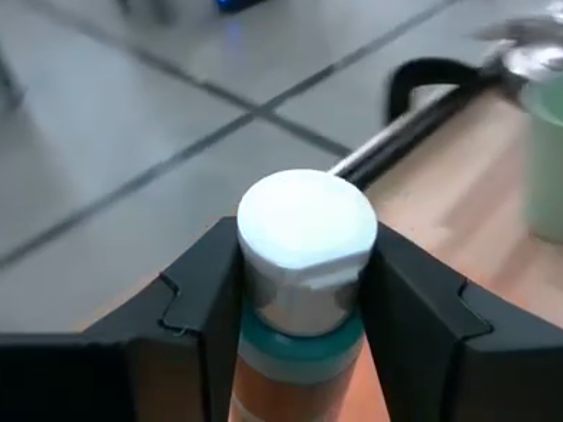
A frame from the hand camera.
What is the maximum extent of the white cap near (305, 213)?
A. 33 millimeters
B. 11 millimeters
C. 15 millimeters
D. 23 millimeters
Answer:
A.
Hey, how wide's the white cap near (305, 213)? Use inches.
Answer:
0.9 inches
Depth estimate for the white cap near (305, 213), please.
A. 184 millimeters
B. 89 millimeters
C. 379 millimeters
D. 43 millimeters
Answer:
B.
